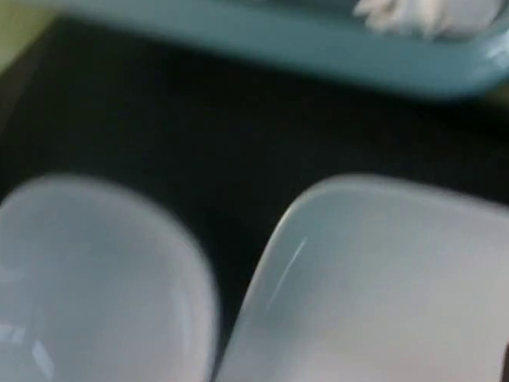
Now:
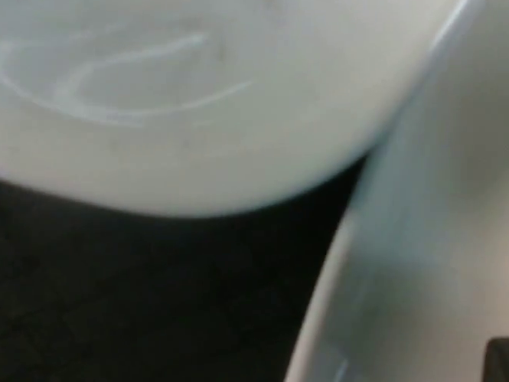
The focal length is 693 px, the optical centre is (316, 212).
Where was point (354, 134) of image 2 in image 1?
out of view
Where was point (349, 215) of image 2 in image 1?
out of view
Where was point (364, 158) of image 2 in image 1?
out of view
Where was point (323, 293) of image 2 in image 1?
out of view
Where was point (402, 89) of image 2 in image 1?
out of view
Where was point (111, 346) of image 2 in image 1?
out of view
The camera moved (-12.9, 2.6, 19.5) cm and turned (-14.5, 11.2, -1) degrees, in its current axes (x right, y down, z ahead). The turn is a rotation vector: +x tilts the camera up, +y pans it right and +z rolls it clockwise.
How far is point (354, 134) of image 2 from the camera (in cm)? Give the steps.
Match in image 1: out of view, so can't triangulate
Estimated depth: about 12.4 cm
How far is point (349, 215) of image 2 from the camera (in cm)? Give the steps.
Match in image 1: out of view, so can't triangulate
Estimated depth: about 12.8 cm
